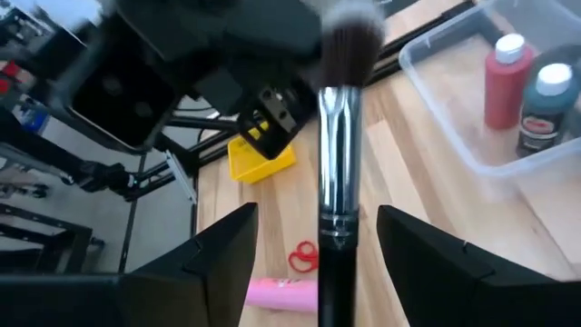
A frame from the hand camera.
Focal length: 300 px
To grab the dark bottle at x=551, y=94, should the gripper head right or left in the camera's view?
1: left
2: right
2
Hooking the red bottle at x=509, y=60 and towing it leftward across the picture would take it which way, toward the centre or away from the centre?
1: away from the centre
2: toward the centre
2
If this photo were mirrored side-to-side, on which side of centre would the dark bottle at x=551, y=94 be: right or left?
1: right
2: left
2
